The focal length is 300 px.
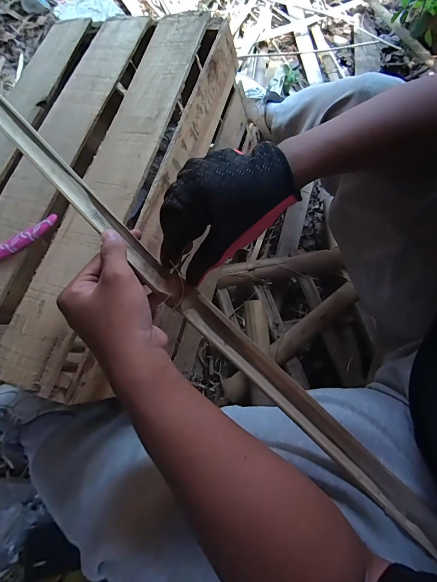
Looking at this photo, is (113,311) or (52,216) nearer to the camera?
(113,311)

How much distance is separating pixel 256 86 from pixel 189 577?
0.945 m

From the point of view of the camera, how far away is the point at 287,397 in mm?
323

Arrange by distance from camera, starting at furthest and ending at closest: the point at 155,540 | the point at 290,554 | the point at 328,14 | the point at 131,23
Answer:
1. the point at 328,14
2. the point at 131,23
3. the point at 155,540
4. the point at 290,554

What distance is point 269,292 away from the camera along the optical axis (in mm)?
692

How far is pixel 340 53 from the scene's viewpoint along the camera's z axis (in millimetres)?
813

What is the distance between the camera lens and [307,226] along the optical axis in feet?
2.544

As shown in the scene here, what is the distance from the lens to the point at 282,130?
1.888ft

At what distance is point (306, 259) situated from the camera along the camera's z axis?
0.663 metres

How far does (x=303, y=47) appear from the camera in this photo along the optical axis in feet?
2.705

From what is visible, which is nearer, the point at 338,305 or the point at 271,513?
the point at 271,513

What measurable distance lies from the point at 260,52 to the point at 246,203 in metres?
0.908

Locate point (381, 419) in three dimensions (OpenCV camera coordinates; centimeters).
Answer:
(20.4, 14.9, 39.0)

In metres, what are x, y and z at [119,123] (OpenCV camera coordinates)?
(-0.146, -0.256, 0.430)

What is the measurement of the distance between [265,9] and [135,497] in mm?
1324

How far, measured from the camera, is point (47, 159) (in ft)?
1.010

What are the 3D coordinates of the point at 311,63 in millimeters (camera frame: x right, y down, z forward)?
(304, -747, 828)

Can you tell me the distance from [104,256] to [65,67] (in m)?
0.447

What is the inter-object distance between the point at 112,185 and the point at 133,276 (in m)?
0.198

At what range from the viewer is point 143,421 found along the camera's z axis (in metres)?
0.259

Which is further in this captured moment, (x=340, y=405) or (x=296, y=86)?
(x=296, y=86)

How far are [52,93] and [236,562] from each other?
65.1 centimetres

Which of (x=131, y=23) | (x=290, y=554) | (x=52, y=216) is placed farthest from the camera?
(x=131, y=23)
